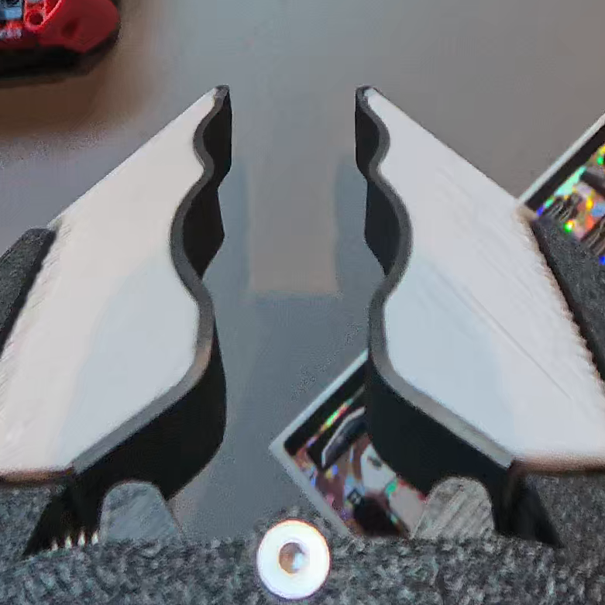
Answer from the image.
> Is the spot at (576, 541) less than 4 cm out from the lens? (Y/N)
N
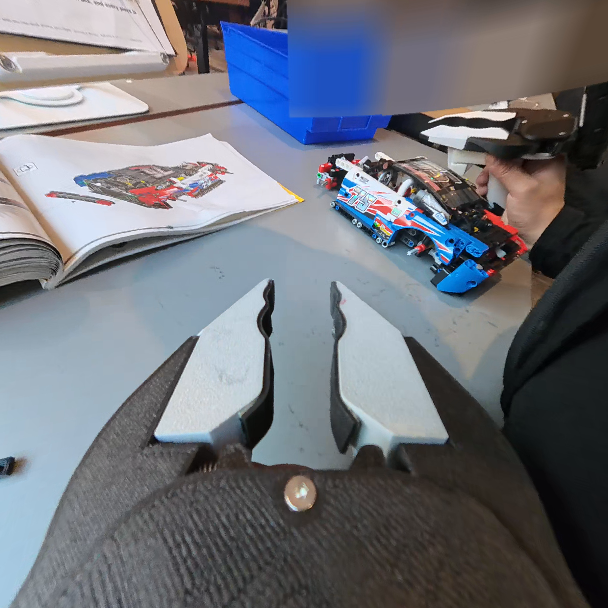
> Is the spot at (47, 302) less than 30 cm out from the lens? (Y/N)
Y
